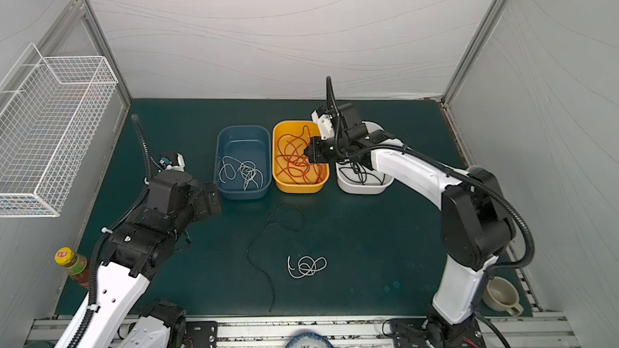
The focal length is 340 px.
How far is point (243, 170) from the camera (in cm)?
101.9
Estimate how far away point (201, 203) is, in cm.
66.8
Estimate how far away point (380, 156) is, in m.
0.64
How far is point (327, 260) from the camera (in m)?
0.86
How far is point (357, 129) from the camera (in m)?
0.74
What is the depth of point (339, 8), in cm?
97.9
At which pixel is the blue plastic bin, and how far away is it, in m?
(243, 157), 1.062 m
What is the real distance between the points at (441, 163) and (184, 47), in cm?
83.5
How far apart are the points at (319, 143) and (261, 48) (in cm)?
42.9
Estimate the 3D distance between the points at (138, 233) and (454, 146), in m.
1.01
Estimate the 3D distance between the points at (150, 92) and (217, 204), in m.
0.70
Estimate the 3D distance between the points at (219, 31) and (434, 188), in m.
0.78
